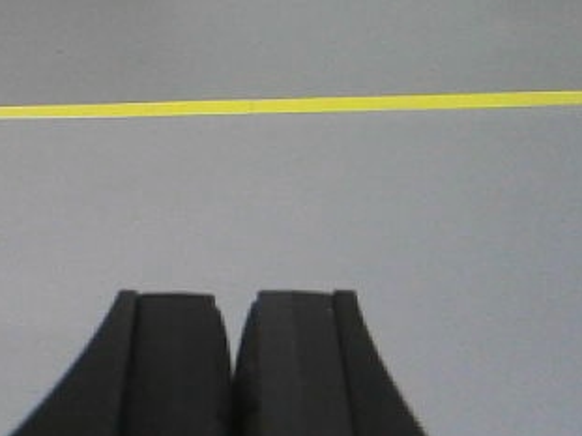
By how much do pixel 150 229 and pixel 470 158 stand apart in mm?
595

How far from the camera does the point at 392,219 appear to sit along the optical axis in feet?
5.12

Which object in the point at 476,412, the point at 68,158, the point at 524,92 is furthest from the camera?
the point at 524,92

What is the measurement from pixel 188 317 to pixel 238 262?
1.32 meters

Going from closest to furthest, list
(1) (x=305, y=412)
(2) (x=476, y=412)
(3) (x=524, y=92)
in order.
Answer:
(1) (x=305, y=412)
(2) (x=476, y=412)
(3) (x=524, y=92)

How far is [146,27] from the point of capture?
215.2 cm

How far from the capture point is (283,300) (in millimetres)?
166

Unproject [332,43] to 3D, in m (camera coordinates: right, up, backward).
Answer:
(0.093, 0.393, -2.065)

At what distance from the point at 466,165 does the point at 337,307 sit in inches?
61.05

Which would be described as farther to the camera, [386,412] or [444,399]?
[444,399]

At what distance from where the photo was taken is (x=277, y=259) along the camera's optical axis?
1.49 m

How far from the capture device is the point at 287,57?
6.634ft

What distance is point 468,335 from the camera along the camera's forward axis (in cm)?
135.3

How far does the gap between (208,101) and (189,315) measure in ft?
5.70

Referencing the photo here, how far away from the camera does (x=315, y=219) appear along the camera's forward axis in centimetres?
156.3

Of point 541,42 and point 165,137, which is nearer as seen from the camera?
point 165,137

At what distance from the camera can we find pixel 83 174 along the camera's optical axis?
1.68 metres

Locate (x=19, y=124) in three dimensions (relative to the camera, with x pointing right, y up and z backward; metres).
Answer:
(-0.546, 0.187, -1.825)

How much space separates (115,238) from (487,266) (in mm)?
600

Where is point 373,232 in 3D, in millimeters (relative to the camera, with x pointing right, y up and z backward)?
(134, -23, -1533)

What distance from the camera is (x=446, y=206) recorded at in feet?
5.20

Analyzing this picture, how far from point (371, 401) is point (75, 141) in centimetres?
170.9

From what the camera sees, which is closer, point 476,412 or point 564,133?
point 476,412
